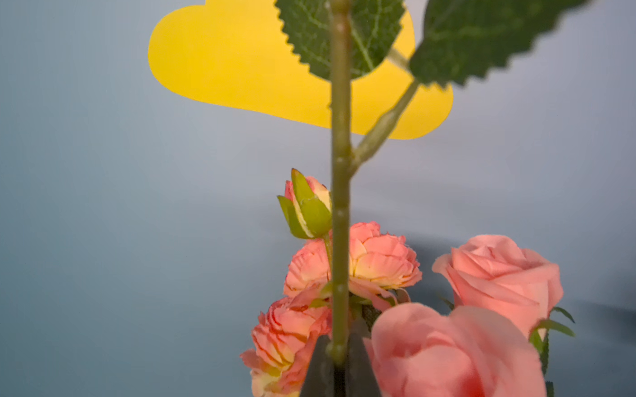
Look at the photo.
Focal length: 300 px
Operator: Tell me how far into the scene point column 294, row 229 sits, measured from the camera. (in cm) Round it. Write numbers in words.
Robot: fifteen centimetres
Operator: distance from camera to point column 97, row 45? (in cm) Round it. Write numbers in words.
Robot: twenty-seven centimetres
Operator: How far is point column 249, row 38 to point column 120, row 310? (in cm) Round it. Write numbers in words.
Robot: thirty centimetres
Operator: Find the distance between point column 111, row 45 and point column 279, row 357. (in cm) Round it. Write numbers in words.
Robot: twenty-eight centimetres
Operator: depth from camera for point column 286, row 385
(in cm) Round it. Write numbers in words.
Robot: fifteen centimetres
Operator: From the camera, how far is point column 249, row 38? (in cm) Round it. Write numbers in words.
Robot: twenty-five centimetres
